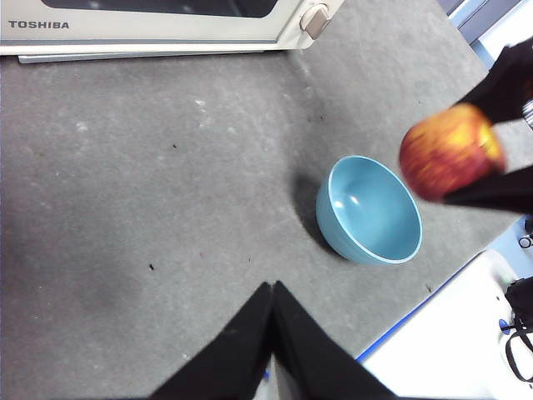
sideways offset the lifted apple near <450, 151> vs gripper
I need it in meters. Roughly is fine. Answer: About 0.11 meters right.
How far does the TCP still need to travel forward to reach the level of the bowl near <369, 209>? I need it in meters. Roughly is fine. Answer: Close to 0.31 meters.
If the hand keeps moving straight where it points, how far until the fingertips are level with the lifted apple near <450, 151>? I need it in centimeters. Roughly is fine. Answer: That'd be 12 centimeters.
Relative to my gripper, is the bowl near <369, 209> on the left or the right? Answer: Right.
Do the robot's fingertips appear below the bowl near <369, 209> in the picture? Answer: Yes.
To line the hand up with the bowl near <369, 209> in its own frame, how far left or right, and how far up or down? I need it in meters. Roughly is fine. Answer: Go 0.11 meters right and 0.10 meters down.
